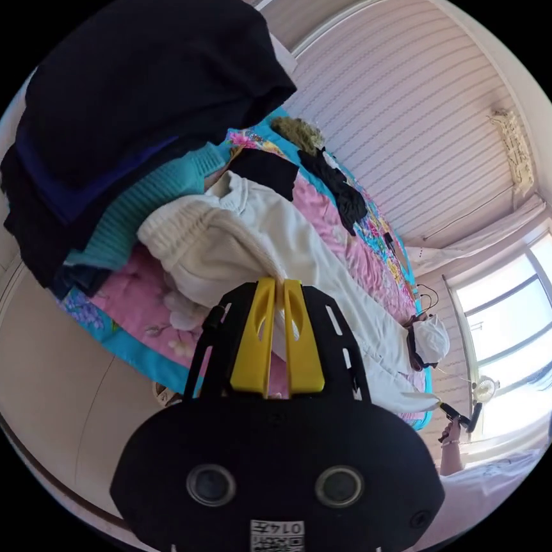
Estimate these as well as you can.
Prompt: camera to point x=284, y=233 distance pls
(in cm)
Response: Around 43.2 cm.

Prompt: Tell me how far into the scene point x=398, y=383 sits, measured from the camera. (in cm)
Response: 60.6 cm.

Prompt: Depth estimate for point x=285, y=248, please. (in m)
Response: Roughly 0.419 m from the viewpoint.

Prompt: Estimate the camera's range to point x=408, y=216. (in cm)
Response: Point x=408, y=216 sits about 186.8 cm away.

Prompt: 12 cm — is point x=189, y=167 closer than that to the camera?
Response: No

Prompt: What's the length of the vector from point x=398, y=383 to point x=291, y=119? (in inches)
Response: About 68.3 in, straight-line.

